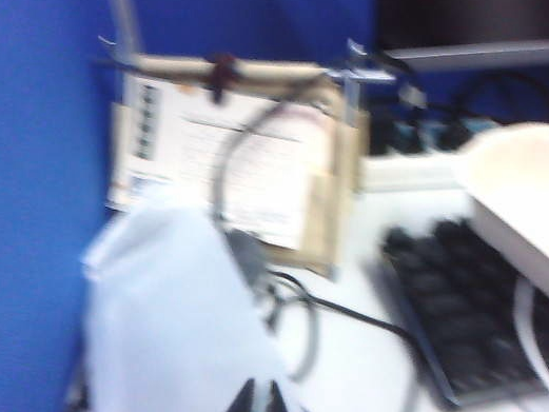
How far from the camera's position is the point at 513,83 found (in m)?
0.545

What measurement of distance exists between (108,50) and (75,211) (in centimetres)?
17.4

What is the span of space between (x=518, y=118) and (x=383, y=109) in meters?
0.226

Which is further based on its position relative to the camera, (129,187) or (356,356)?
(129,187)

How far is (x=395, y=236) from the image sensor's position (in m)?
0.350

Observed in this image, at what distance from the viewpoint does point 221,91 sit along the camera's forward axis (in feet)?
1.222

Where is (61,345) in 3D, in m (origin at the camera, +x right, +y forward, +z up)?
(-0.130, 0.307, -0.085)

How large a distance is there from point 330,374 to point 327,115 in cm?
18.2

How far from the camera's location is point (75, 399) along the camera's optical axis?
0.994 feet

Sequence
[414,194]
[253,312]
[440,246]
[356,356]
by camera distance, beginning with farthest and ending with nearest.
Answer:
[414,194]
[440,246]
[356,356]
[253,312]

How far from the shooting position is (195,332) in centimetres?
25.4

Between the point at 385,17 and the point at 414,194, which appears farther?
the point at 414,194

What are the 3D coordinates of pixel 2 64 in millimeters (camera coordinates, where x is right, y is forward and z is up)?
(-148, 272, 77)

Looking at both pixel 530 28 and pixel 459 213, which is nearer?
pixel 530 28

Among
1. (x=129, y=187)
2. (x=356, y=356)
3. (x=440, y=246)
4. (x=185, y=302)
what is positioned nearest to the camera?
(x=185, y=302)

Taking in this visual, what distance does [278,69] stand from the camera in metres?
0.360

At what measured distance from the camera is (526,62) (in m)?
0.388

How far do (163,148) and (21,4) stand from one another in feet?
0.451

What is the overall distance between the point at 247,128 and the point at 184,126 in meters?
0.052

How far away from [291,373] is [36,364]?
146 mm

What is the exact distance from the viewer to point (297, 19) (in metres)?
0.504

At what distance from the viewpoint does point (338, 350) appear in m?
0.318

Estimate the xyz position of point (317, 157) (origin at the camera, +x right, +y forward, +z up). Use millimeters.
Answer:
(33, 362, 37)
